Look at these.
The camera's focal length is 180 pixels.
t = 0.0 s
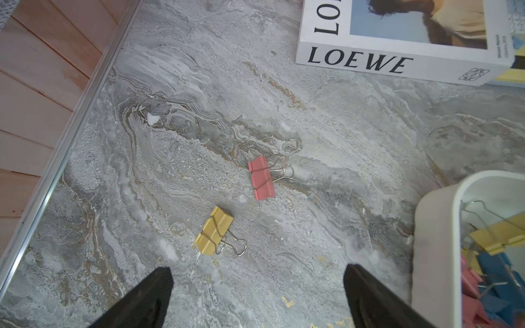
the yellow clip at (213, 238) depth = 22 centimeters
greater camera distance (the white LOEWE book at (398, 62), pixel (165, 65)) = pixel (165, 65)
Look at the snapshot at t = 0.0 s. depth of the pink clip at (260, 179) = 24 centimeters
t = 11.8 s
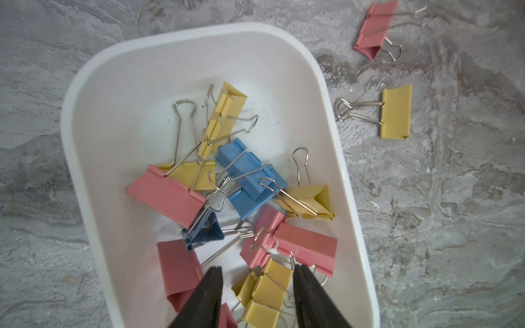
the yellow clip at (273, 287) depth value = 17 centimeters
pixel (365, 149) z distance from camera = 20 centimeters
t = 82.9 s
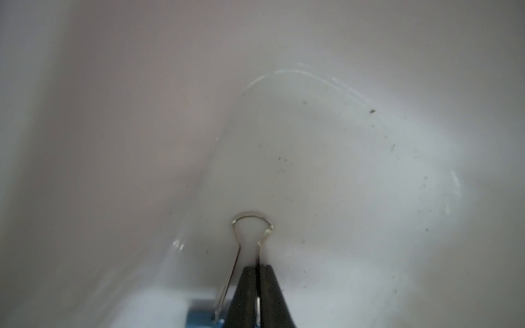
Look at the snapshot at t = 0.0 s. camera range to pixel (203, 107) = 28 centimeters
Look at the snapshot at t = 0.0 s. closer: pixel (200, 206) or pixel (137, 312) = pixel (137, 312)
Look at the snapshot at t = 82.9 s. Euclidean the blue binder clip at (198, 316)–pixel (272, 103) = 10 centimeters
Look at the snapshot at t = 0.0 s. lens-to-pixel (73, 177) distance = 26 centimeters
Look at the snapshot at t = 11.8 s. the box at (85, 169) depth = 11 centimeters
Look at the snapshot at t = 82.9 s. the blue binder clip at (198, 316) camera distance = 9 centimeters
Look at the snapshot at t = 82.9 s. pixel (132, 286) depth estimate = 9 centimeters
